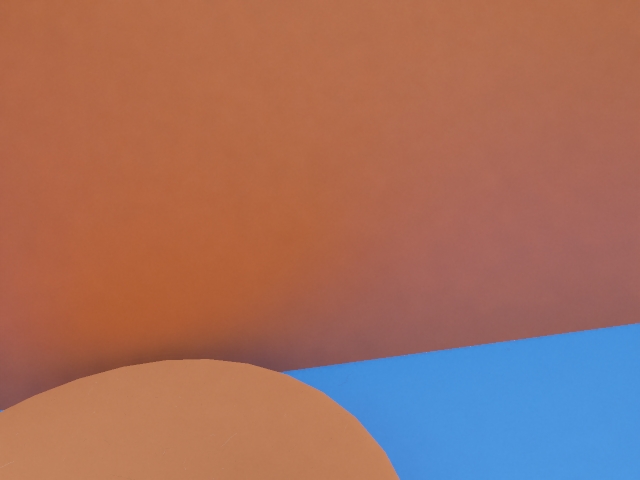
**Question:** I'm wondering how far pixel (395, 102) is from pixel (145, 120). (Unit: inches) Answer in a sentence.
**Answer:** The Euclidean distance from pixel (145, 120) to pixel (395, 102) measures 2.9 in.

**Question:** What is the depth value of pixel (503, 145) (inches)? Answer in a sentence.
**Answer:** Pixel (503, 145) has a depth from the camera of 8.2 in.

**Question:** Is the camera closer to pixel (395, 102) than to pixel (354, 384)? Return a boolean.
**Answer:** true

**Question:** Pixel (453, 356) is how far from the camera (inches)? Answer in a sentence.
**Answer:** The range from the camera to pixel (453, 356) is 9.7 in.

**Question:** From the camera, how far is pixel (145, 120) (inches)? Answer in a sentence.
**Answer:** The estimated depth of pixel (145, 120) from the camera is 8.3 in.

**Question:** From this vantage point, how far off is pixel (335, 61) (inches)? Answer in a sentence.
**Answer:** In this image, the depth of pixel (335, 61) is roughly 7.8 in.

